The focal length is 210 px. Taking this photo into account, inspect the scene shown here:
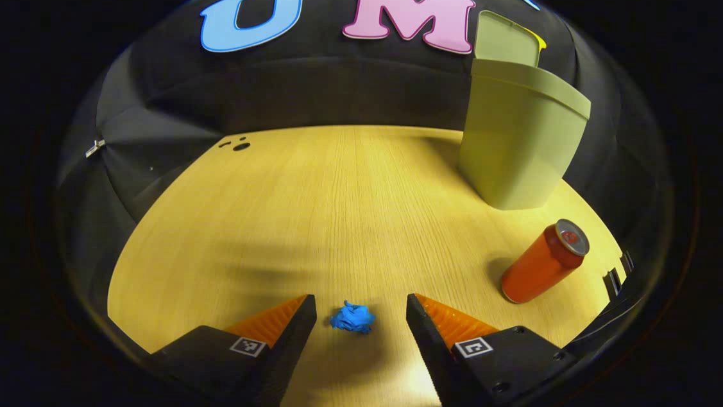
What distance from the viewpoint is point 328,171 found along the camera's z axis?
38.5 centimetres

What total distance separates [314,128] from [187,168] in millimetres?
411

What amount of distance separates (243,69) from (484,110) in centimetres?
59.1

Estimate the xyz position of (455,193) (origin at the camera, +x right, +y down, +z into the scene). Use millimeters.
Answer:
(166, -21, 337)

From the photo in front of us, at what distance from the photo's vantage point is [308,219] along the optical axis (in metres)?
0.28

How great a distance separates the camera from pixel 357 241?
0.25 metres

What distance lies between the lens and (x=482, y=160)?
1.096 feet

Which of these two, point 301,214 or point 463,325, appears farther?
point 301,214

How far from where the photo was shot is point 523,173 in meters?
0.26

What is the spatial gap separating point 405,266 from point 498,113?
0.32 m

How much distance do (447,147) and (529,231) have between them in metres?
0.33

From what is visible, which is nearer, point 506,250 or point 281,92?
point 506,250

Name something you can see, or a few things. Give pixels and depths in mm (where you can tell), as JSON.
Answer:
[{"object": "orange-red pop can", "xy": [543, 262]}, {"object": "small blue crumpled paper", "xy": [352, 318], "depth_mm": 155}, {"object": "pale green bin", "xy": [521, 140], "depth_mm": 230}, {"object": "wooden desktop", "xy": [333, 214], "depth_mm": 289}]

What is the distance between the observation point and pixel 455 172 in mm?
399

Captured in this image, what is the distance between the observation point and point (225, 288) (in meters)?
0.18

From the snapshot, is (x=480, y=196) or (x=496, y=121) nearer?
(x=496, y=121)

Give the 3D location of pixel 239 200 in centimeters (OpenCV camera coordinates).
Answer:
(-21.0, -0.7, 31.0)

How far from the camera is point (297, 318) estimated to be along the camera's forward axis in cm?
9.9
